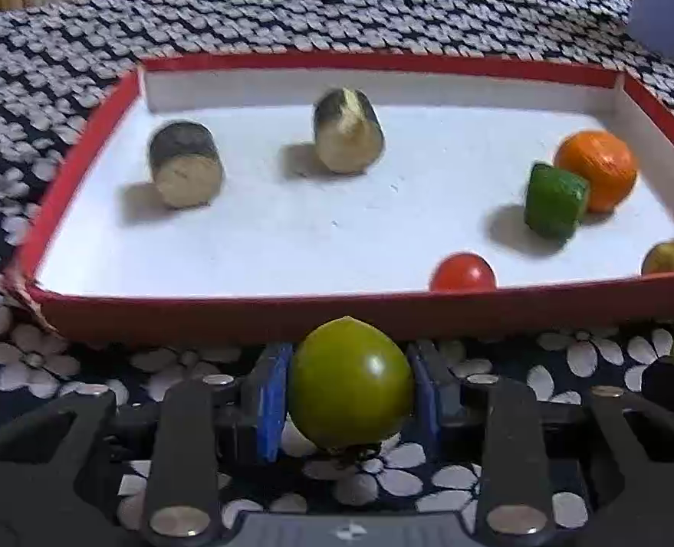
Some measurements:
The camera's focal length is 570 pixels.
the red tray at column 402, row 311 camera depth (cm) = 19.2
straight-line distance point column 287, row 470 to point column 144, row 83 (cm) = 24.7
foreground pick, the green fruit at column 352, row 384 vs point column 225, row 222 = green fruit at column 352, row 384
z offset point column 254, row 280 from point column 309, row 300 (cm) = 5.3
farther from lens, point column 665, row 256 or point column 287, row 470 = point column 665, row 256
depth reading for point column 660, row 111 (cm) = 30.2
